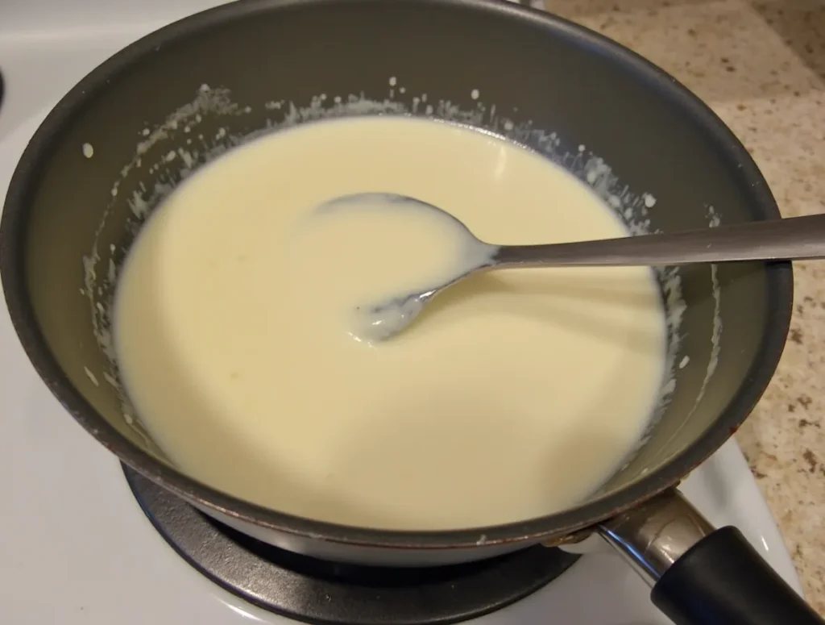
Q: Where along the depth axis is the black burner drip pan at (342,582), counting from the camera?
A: 558 mm
